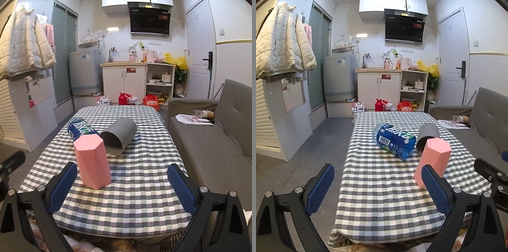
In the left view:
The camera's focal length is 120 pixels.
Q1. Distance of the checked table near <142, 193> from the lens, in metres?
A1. around 0.199 metres

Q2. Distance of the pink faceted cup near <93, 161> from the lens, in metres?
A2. around 0.184 metres

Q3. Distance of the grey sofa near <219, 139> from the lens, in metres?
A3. around 0.680 metres

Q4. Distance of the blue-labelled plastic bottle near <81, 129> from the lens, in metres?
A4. around 0.292 metres

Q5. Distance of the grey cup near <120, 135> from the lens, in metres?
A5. around 0.276 metres

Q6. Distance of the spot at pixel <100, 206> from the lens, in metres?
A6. around 0.175 metres

